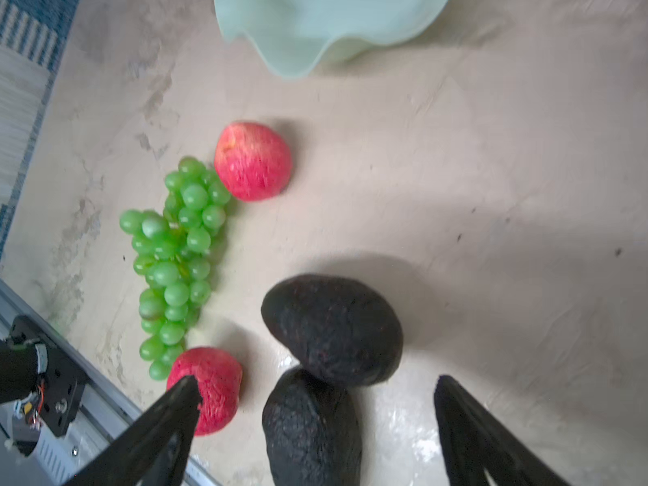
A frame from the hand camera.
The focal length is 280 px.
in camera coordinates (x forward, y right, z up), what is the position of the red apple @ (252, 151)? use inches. [7.8, -1.8, 2.3]
